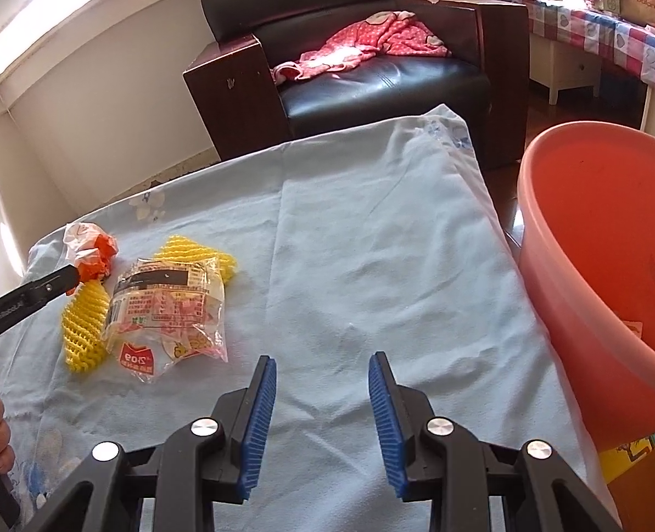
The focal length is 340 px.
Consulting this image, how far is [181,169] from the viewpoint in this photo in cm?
145.5

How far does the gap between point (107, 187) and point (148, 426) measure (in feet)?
5.44

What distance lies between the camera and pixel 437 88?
2.418ft

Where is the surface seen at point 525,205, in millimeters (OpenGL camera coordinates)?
(100, 31, -148)

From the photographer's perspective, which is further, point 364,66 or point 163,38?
point 163,38

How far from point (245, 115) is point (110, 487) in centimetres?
76.8

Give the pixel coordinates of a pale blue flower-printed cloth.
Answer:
(375, 256)

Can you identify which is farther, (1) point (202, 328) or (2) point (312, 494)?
(1) point (202, 328)

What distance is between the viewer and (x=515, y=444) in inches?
4.35

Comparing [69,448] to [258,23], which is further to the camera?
[258,23]

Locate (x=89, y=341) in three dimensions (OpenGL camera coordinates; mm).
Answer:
(-177, -55, -201)

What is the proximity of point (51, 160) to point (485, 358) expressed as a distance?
5.992 feet

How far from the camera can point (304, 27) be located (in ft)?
3.14

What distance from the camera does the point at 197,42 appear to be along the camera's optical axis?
1067 millimetres

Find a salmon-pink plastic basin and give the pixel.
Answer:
(650, 266)

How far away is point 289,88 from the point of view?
843mm

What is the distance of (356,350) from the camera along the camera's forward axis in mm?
168

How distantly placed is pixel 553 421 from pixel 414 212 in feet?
0.52

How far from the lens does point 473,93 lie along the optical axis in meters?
0.74
